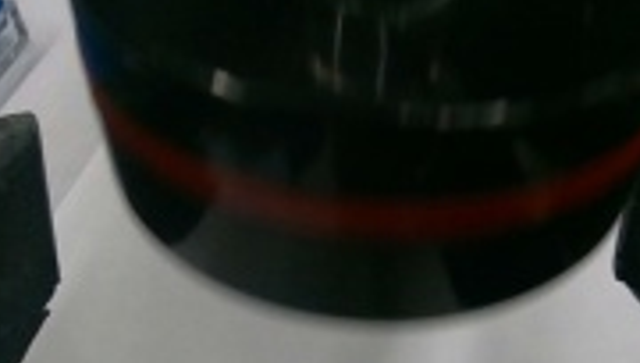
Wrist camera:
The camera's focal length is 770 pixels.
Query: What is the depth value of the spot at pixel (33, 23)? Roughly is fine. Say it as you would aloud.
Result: two hundred seventeen millimetres
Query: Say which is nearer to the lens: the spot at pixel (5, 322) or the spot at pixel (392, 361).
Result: the spot at pixel (5, 322)
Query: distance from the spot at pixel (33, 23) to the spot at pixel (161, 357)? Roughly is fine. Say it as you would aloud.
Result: one hundred fourteen millimetres
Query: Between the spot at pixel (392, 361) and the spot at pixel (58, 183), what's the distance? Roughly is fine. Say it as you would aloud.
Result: eighty-nine millimetres
